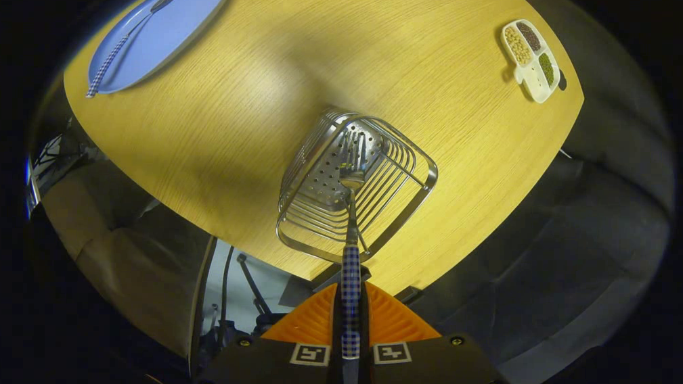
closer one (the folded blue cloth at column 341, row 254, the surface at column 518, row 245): not in frame
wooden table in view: yes
